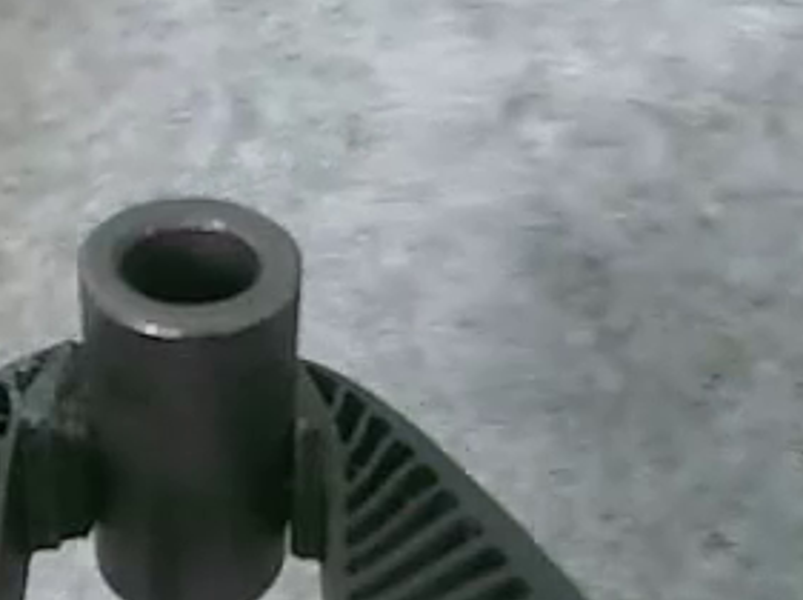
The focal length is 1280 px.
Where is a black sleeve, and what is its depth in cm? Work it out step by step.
Position in the image: (187, 401)
Edge pixels: (81, 408), (295, 408)
Span in the image = 295 − 81 = 214 px
True span ≈ 2.0 cm
Depth = focal length × true span / span in the image = 1280 × 2.0 / 214 = 12.0 cm
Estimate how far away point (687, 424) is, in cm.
21.5
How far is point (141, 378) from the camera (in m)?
0.111
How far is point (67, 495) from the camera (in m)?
0.119
